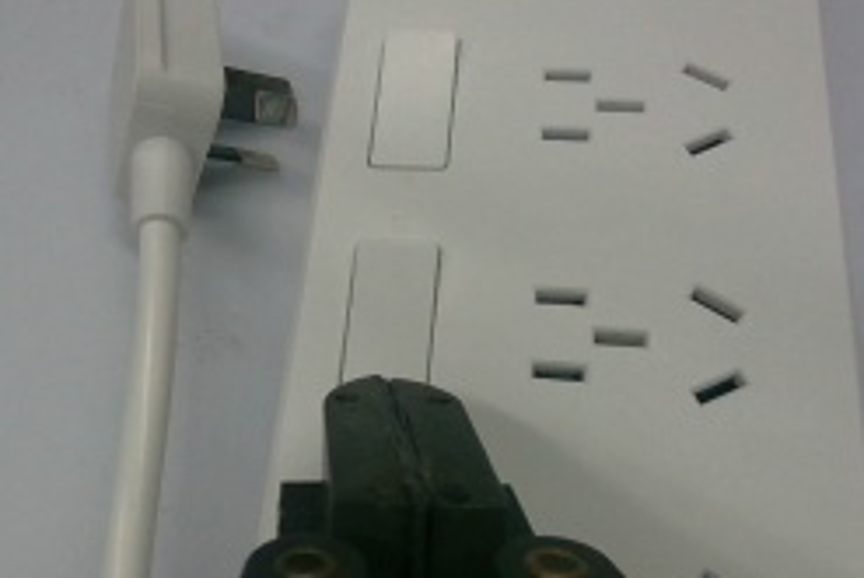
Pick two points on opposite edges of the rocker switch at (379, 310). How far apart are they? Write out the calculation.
True size: about 1.3 cm
Endpoints: (350, 309), (434, 314)
Size in pixels = sqrt((434 - 350)^2 + (314 - 309)^2) = 84 px
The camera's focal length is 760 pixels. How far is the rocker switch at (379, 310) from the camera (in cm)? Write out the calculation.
Distance = focal length * true size / size in pixels = 760 * 1.3 / 84 = 11.8 cm
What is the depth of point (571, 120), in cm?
13.0
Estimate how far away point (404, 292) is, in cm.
12.3
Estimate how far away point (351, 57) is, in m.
0.140
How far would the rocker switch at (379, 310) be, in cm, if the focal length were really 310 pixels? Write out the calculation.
Distance = focal length * true size / size in pixels = 310 * 1.3 / 84 = 4.8 cm
